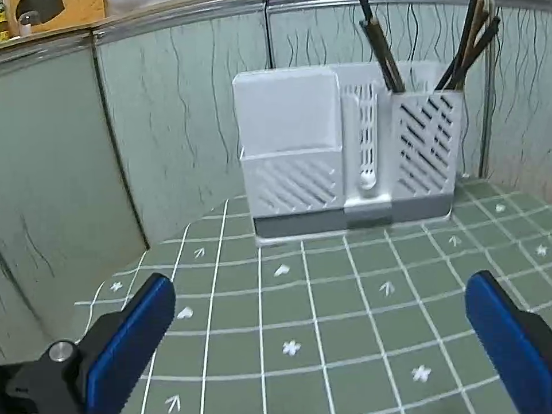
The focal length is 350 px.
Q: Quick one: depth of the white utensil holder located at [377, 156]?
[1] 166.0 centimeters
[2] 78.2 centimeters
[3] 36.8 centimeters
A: 3
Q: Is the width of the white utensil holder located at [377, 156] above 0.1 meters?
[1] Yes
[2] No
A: 1
